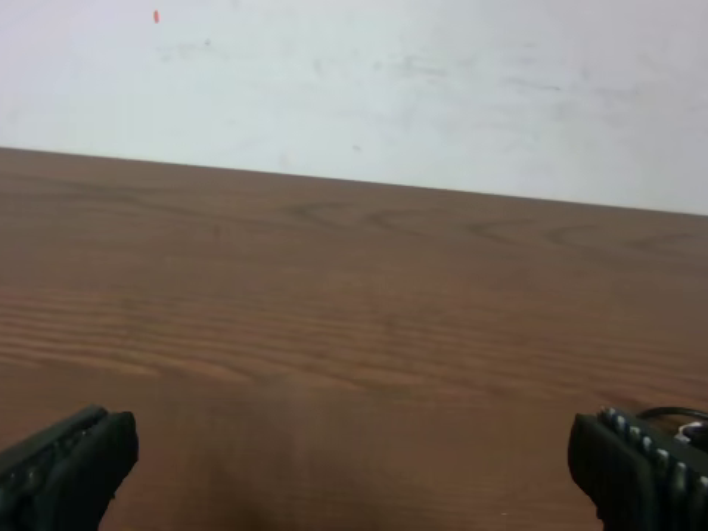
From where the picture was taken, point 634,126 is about 23.0 in away.
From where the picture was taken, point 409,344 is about 14.4 in away.
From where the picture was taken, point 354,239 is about 19.4 in away.
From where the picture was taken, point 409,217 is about 21.6 in away.
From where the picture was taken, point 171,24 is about 20.2 in away.
